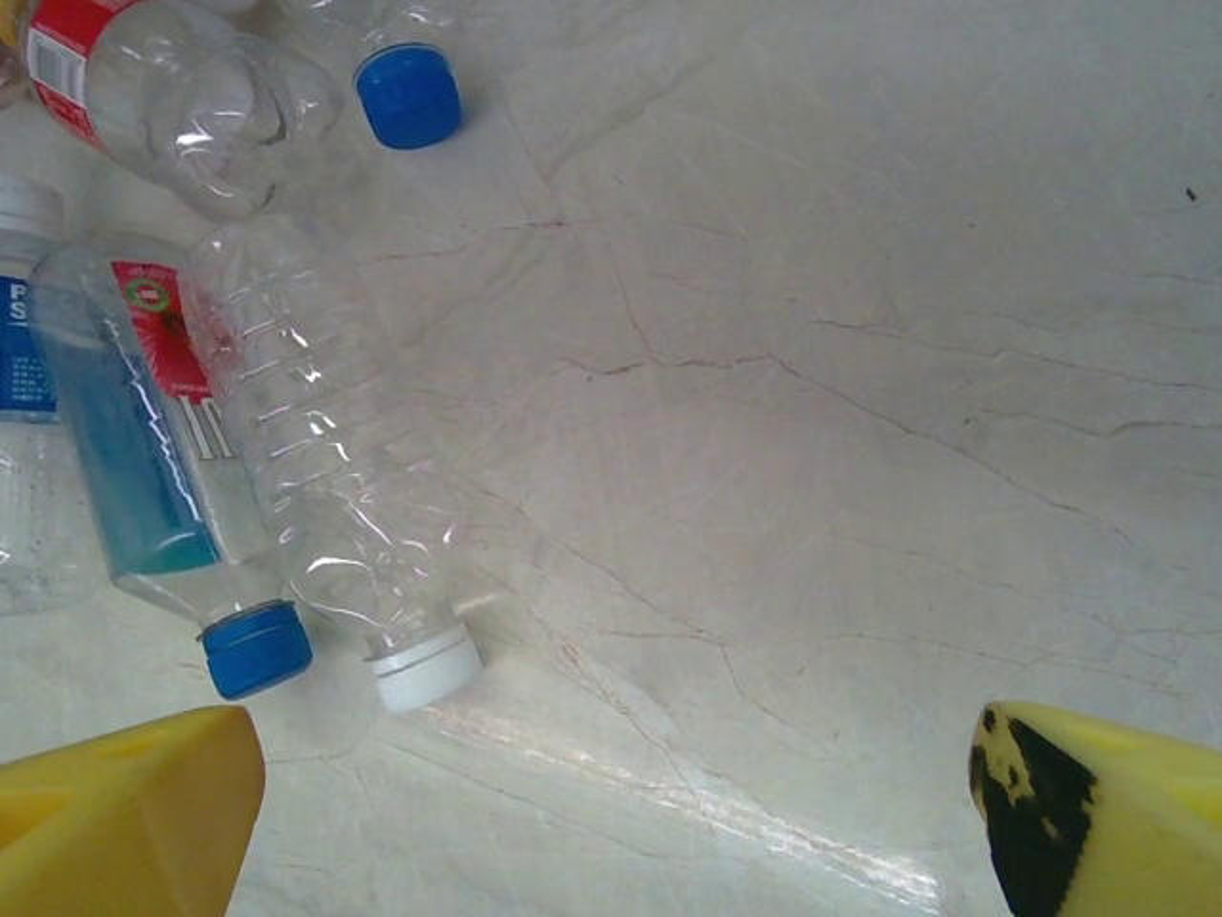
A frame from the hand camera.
<question>which way does the blue-capped bottle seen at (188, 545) need to move to get to the blue cap seen at (405, 85)? left or right?</question>
<answer>right</answer>
<question>Toward the blue cap seen at (405, 85), does the white cap seen at (417, 677) need to move up or down in the image?</question>
<answer>up</answer>
<question>In terms of the image's left and right, which way does the white cap seen at (417, 677) go to reach the blue-capped bottle?</question>
<answer>left</answer>
<question>Is the blue cap seen at (405, 85) narrow enough to grasp if the fingers open to 0.75 in? Answer yes or no.</question>
<answer>no</answer>
